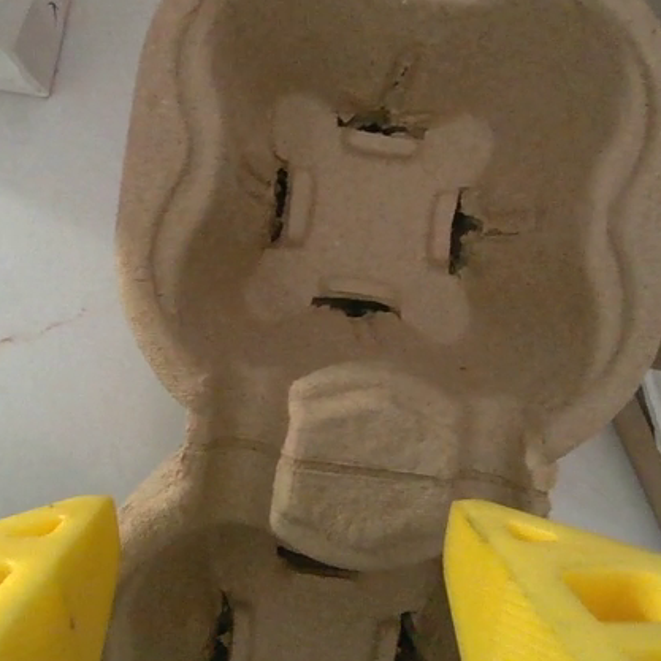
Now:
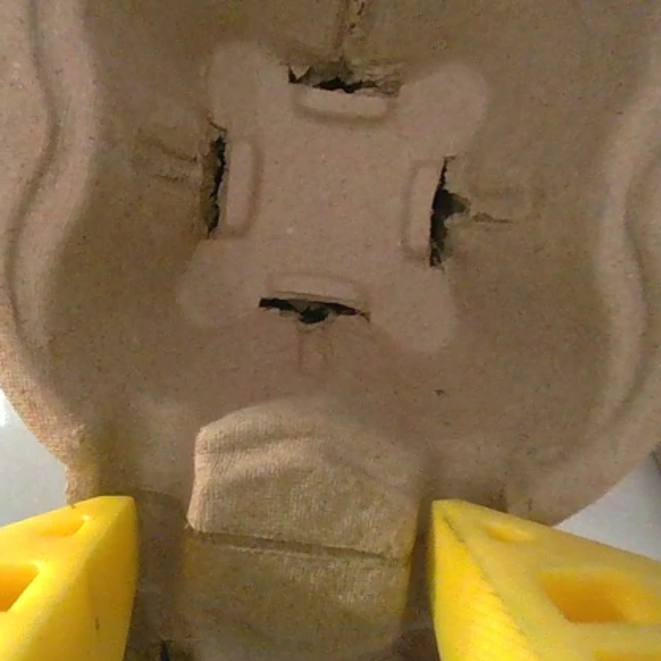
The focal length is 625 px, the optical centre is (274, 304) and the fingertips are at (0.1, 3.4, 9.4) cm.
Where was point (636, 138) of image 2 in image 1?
[612, 170]
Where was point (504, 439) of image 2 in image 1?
[520, 396]
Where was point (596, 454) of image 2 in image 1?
[592, 399]
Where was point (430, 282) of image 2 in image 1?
[449, 287]
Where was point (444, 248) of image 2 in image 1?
[460, 259]
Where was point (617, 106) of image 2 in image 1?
[597, 147]
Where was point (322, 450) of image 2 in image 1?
[389, 397]
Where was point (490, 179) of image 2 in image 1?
[499, 203]
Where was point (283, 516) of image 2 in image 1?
[360, 447]
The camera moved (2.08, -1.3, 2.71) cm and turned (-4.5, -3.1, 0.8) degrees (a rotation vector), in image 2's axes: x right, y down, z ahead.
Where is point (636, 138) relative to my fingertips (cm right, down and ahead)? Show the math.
Same point in image 1: (612, 170)
Lens distortion: small
Corrected for the turn = (612, 170) rotated by (4.5, 3.1, -0.8) degrees = (662, 107)
Parallax in y = 107 − 138 = -31 px
Pixels from centre = 107 − 304 = -197 px
Depth = (focal length × move down − pixels from centre × move ahead) ÷ parallax = (625 × (-1.3) − (-197) × 2.71) ÷ (-31) = (-812.5 − (-533.87)) ÷ (-31) = -278.63 ÷ (-31) = 9.0 cm
Right of the camera = (x − centre x) × depth ÷ focal length = (636 − 274) × 9.0 ÷ 625 = 5.2 cm
Down from the camera = (y − centre y) × depth ÷ focal length = (138 − 304) × 9.0 ÷ 625 = -2.4 cm
Offset = (right, down, depth) − fingertips = (5.2, -2.4, 9.0) − (0.1, 3.4, 9.4) = (5.1, -5.8, -0.4) cm
Between the fingers? no
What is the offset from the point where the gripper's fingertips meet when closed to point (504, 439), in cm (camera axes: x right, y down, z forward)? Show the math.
Same point in image 1: (520, 396)
Lens distortion: small
Corrected for the turn = (520, 396) rotated by (4.5, 3.1, -0.8) degrees = (559, 344)
Parallax in y = 344 − 439 = -95 px
Pixels from centre = 344 − 304 = 40 px
Depth = (focal length × move down − pixels from centre × move ahead) ÷ parallax = (625 × (-1.3) − 40 × 2.71) ÷ (-95) = (-812.5 − 108.4) ÷ (-95) = -920.9 ÷ (-95) = 9.7 cm
Right of the camera = (x − centre x) × depth ÷ focal length = (504 − 274) × 9.7 ÷ 625 = 3.6 cm
Down from the camera = (y − centre y) × depth ÷ focal length = (439 − 304) × 9.7 ÷ 625 = 2.1 cm
Offset = (right, down, depth) − fingertips = (3.6, 2.1, 9.7) − (0.1, 3.4, 9.4) = (3.5, -1.3, 0.3) cm
Between the fingers? maybe
